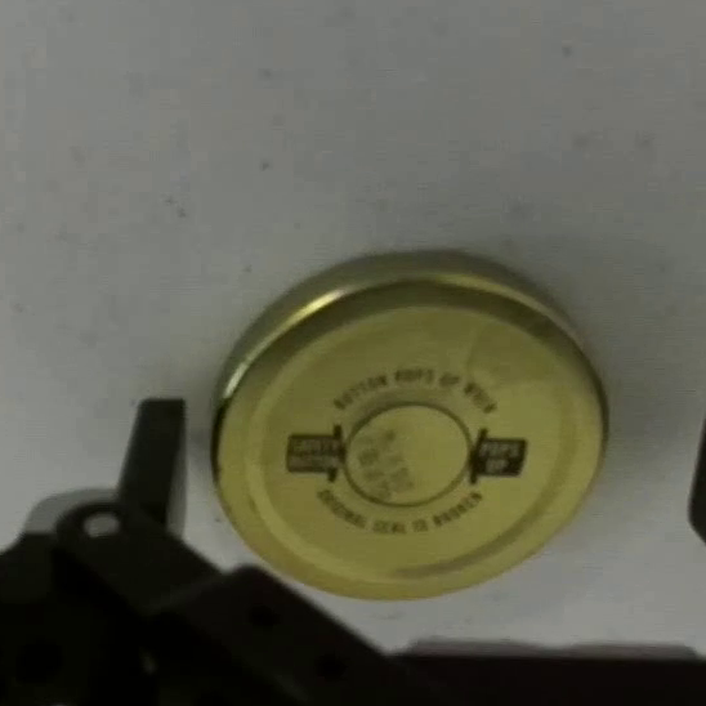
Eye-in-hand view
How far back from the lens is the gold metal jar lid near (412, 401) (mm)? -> Roughly 152 mm from the viewpoint.
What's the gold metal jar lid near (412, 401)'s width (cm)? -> Probably around 6.4 cm.
